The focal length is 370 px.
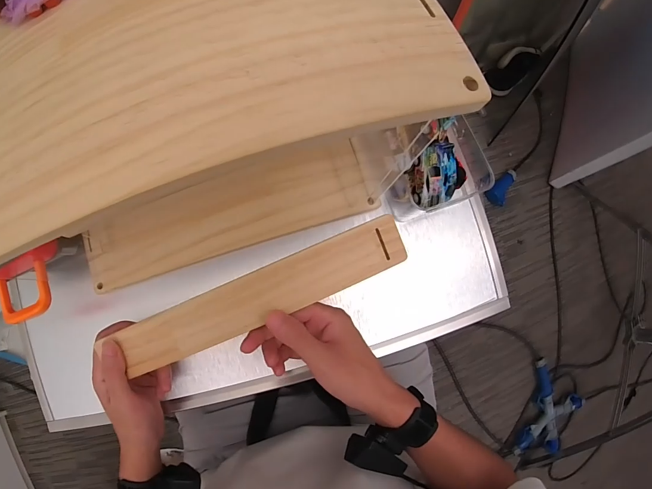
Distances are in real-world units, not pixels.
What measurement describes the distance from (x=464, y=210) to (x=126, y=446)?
434 mm

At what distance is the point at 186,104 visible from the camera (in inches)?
5.22

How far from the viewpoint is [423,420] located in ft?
0.992

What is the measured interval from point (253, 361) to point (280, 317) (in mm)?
101

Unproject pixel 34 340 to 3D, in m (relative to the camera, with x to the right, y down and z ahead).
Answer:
(-0.390, 0.125, 0.368)

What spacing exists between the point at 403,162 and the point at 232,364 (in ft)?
0.876

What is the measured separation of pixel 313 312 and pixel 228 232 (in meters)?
0.123

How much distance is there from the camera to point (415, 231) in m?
0.388

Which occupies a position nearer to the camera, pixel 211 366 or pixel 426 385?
pixel 211 366

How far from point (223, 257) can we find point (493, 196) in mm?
964

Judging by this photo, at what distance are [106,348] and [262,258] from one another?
0.584 feet

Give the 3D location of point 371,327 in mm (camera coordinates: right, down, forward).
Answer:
(49, 86, 376)

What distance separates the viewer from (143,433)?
10.83 inches

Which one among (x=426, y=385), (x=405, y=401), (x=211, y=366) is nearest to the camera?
(x=405, y=401)

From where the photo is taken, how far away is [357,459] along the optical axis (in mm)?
296

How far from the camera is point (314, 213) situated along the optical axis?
1.220ft

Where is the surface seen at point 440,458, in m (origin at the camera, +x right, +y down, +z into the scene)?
(0.121, 0.201, 0.303)

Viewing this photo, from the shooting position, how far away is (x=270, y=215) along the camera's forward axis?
36.6 centimetres

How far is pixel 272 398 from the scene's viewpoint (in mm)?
492

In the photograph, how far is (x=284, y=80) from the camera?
13.8cm

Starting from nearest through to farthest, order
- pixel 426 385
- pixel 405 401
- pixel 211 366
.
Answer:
pixel 405 401 < pixel 211 366 < pixel 426 385
